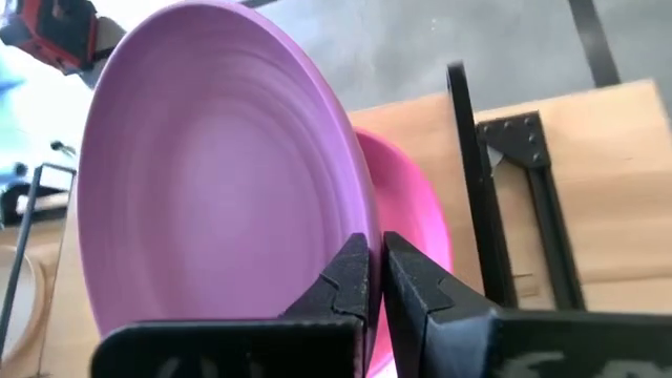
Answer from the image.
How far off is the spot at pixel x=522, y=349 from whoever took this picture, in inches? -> 1.4 in.
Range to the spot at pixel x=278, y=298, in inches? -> 6.3 in.
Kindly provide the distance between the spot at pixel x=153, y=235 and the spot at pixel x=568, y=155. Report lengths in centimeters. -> 39.4 cm.
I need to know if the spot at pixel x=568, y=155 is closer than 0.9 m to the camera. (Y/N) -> Y.
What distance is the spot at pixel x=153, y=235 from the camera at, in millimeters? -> 201 mm.
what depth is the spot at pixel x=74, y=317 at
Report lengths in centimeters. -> 32.0 cm.
